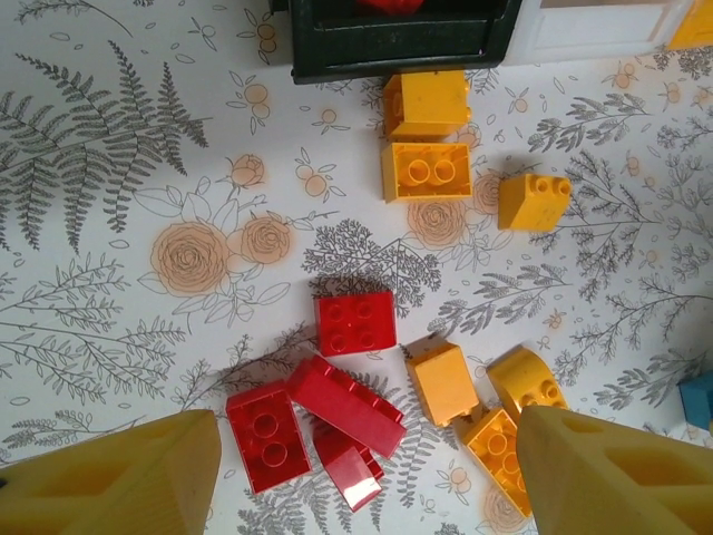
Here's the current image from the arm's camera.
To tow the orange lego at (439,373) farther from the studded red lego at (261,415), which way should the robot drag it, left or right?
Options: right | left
right

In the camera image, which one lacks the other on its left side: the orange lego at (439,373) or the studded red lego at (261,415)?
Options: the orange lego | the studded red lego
the studded red lego

